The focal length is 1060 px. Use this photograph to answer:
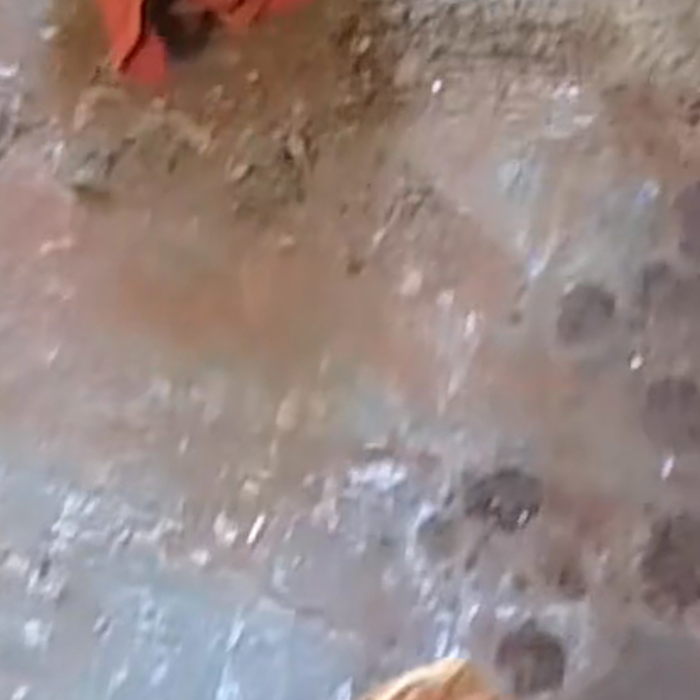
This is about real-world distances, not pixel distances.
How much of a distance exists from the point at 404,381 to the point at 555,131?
6.13 inches

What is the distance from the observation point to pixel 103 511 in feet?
1.629

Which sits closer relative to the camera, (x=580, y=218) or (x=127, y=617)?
(x=127, y=617)

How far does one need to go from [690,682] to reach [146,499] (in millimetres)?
269

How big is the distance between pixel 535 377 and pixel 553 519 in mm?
66

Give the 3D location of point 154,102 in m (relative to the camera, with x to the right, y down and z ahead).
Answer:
(-0.104, -0.132, 0.551)

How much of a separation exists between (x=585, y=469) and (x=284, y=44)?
27.0 cm

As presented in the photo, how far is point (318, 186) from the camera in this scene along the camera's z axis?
0.537 metres

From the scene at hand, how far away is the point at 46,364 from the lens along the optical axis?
0.511 m

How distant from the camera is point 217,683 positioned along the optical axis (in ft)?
1.550

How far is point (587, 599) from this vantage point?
18.95 inches

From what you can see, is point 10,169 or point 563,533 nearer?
point 563,533

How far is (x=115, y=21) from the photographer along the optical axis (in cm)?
50.5

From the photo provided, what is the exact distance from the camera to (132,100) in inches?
21.68

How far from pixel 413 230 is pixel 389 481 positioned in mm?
124

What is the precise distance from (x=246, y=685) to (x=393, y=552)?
3.37 inches

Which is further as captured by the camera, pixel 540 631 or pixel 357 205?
pixel 357 205

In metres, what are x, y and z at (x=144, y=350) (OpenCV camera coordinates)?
(-0.100, 0.000, 0.514)

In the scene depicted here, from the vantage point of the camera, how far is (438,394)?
508mm

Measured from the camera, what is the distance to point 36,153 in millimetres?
542

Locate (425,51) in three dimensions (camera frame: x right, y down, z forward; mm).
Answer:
(41, -161, 559)
